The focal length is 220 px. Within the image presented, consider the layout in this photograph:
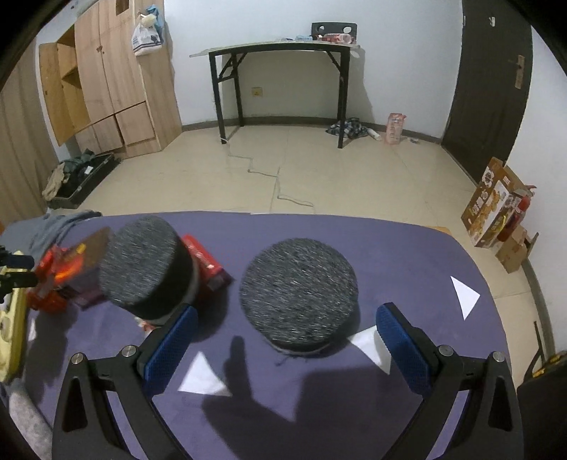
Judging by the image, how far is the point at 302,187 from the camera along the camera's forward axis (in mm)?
1101

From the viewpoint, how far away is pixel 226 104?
157.3 cm

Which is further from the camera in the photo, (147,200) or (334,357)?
(147,200)

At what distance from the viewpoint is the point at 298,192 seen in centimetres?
107.9

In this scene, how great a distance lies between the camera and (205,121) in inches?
66.73

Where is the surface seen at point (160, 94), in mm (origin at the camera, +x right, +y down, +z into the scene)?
(-966, -1146, 1299)

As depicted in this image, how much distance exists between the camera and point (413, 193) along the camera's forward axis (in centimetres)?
107.2

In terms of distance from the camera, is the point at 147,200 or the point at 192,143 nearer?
the point at 147,200

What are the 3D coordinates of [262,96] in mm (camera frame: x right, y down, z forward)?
(-151, -1138, 1517)

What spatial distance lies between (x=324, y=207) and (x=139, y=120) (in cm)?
154.7

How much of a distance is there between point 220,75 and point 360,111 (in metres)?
1.11

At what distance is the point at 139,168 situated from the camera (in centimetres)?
136.2

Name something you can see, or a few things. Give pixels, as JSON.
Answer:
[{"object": "grey felt-topped round box", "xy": [298, 301]}]

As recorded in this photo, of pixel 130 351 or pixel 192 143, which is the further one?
pixel 192 143

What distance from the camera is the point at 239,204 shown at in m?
1.03

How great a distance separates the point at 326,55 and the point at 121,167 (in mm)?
1853

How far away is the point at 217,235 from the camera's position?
0.26 m

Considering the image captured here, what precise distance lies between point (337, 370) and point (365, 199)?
1009 mm
